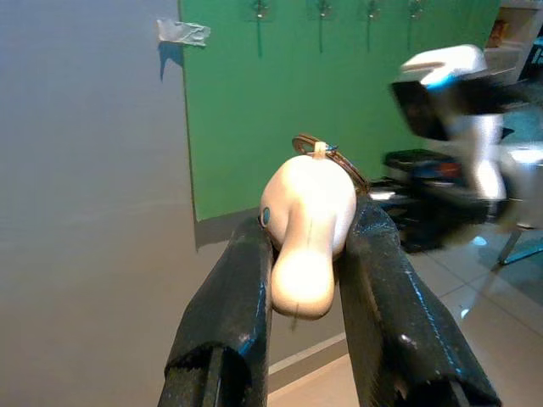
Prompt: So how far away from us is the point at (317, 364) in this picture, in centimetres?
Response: 99.2 cm

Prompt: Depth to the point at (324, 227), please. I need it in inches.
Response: 3.0 in

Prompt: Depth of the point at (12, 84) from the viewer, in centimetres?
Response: 35.8 cm

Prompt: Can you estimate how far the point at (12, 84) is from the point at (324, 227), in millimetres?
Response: 421 mm

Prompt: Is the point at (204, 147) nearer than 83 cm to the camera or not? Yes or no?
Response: yes

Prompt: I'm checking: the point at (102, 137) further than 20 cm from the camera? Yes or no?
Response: yes

